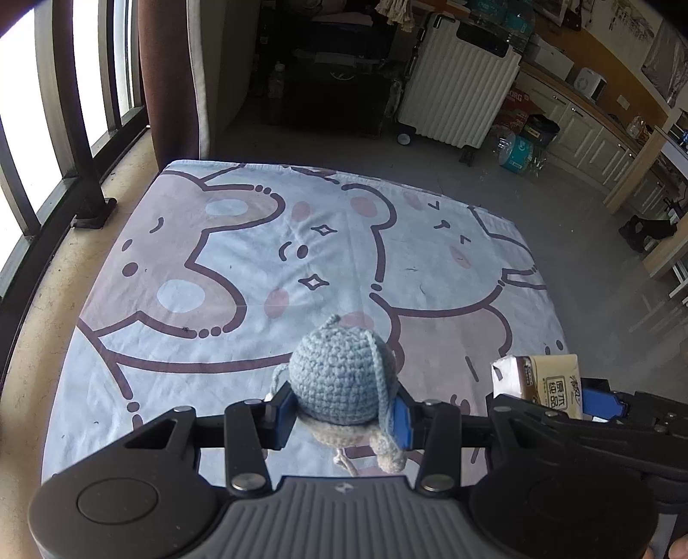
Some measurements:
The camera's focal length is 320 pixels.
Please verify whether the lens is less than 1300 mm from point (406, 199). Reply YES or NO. YES.
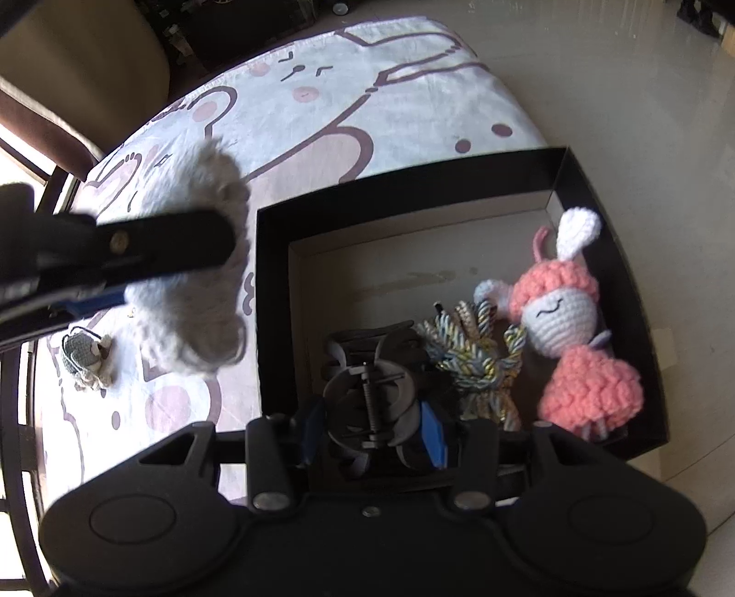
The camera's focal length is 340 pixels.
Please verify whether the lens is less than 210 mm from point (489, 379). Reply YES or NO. YES.
